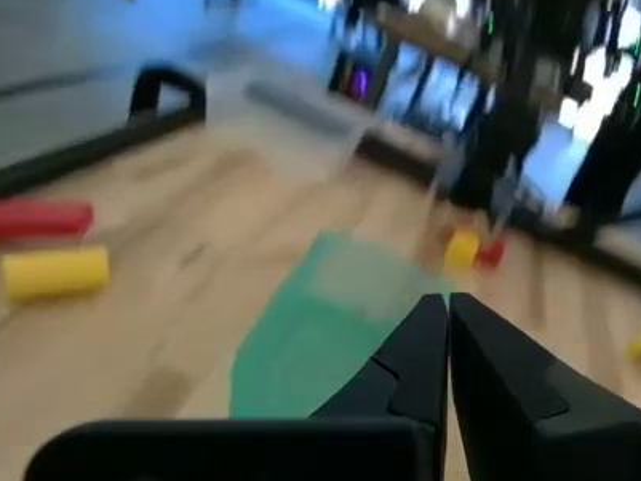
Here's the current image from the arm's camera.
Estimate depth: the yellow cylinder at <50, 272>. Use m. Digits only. 0.350
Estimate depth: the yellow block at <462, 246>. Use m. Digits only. 0.610
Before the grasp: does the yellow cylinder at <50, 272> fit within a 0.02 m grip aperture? no
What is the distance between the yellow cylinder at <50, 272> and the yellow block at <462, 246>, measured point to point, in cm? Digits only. 40.7
